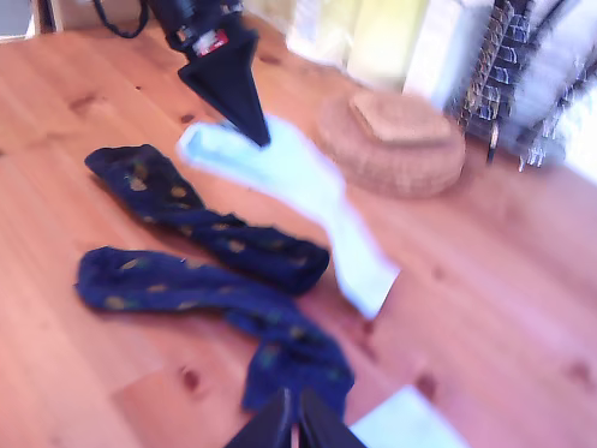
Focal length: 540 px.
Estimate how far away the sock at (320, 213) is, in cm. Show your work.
True span ≈ 19.0 cm
Opposite edges: (219, 125), (394, 277)
Span in pixels = √((394 - 219)² + (277 - 125)²) = 232 px
Distance from the camera = focal length · true span / span in pixels = 540 · 19.0 / 232 = 44.2 cm
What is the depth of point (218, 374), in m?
0.410
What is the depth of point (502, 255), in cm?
56.8
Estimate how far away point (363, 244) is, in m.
0.449
